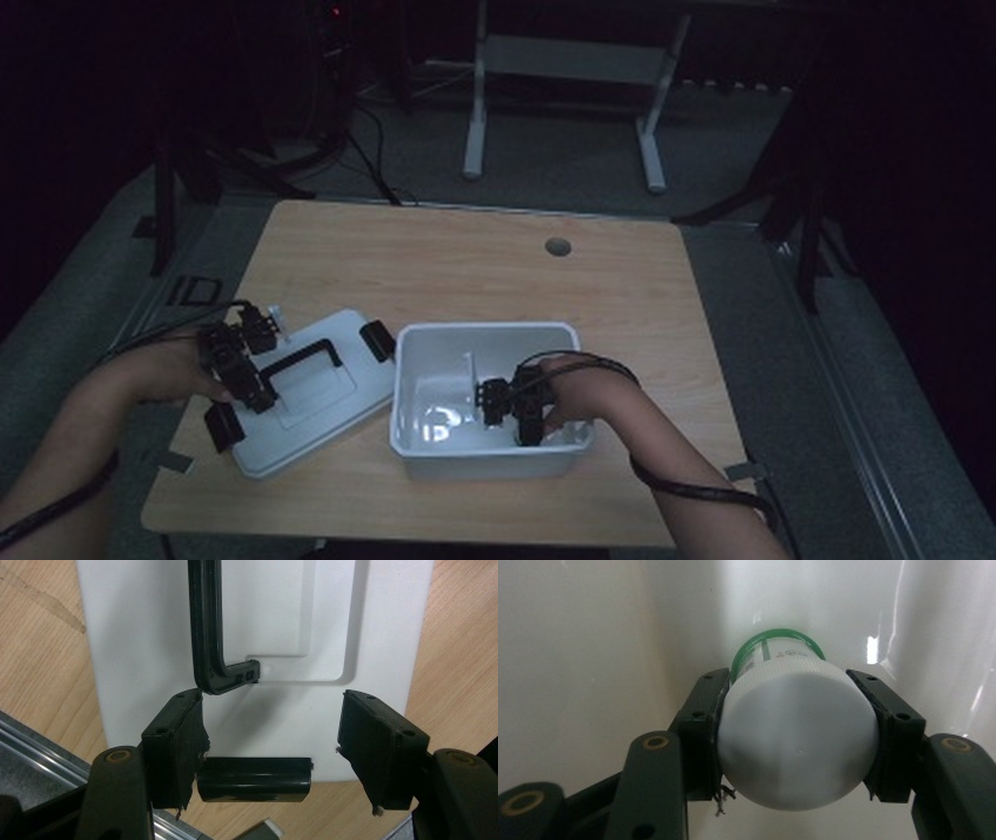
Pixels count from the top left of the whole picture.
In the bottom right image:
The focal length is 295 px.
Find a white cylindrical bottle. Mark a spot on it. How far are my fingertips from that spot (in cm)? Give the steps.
Where the fingertips would meet: at (780, 697), depth ≈ 11.2 cm
White cylindrical bottle: at (797, 744), depth ≈ 7.4 cm
Forward = object depth - fingertip depth = 7.4 - 11.2 = -3.8 cm
Right of the fingertips ≈ 0.1 cm
Down from the fingertips ≈ 1.0 cm
Total distance = √(forward² + right² + down²) = √((-3.8)² + 0.1² + 1.0²) = 3.9 cm
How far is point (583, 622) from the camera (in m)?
0.126
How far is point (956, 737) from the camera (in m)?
0.072
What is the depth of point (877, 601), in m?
0.123
